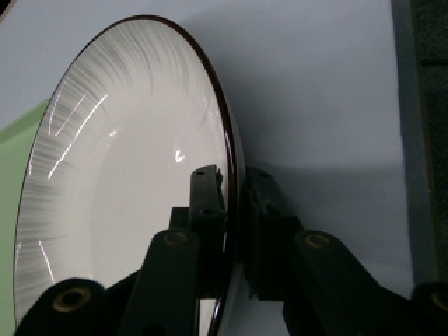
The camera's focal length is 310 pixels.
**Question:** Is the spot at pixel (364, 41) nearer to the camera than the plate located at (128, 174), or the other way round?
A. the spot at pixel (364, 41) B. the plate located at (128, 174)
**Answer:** A

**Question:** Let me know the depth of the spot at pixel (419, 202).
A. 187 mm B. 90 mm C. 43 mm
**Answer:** B

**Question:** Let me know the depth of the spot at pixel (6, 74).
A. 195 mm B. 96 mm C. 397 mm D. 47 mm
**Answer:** C

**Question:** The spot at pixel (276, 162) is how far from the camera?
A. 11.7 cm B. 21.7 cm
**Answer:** A

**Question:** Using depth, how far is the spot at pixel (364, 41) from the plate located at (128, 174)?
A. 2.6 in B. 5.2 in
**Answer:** B

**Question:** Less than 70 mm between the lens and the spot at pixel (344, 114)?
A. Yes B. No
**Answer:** B

